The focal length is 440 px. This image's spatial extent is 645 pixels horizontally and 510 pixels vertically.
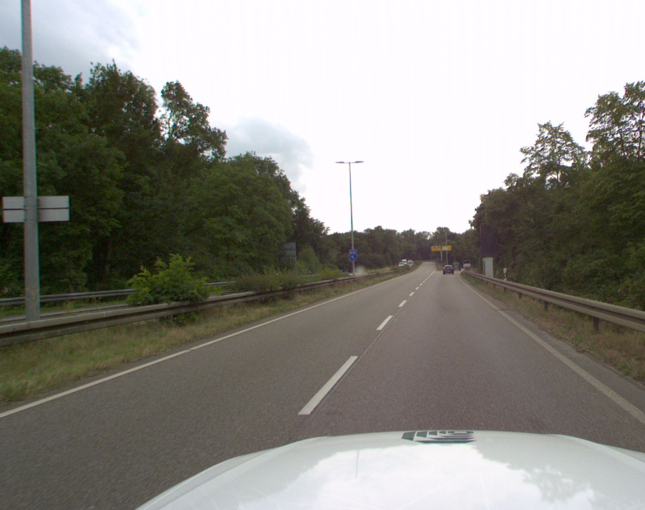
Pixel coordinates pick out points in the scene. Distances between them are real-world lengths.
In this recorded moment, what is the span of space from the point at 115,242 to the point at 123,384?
32246mm

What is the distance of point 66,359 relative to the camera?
313 inches

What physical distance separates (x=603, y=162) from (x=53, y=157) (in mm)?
30765

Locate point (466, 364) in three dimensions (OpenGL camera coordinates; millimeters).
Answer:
(2155, -1639, -6241)

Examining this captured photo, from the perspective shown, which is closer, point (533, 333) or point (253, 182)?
point (533, 333)

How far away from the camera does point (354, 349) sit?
26.1 feet

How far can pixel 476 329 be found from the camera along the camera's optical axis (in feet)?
31.5

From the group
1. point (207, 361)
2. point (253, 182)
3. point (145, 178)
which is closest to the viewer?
point (207, 361)

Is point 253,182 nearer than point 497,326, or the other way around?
point 497,326

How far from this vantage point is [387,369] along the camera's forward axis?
632cm

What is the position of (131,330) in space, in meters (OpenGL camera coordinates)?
(-3.79, -1.57, -10.47)

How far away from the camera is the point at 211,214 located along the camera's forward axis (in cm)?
5898

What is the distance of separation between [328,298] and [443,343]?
13.5 meters

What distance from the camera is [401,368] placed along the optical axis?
250 inches

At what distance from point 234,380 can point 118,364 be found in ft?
7.83

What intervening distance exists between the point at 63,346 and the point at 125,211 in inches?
1047

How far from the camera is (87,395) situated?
6056 millimetres

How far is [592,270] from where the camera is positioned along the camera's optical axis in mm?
18141

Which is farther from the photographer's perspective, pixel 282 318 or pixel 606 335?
pixel 282 318

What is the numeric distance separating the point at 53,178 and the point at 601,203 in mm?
31533

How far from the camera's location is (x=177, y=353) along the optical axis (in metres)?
8.62

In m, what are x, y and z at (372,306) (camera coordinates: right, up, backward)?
(1.95, -1.91, -16.33)

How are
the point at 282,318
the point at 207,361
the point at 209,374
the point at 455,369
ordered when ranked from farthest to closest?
the point at 282,318
the point at 207,361
the point at 209,374
the point at 455,369
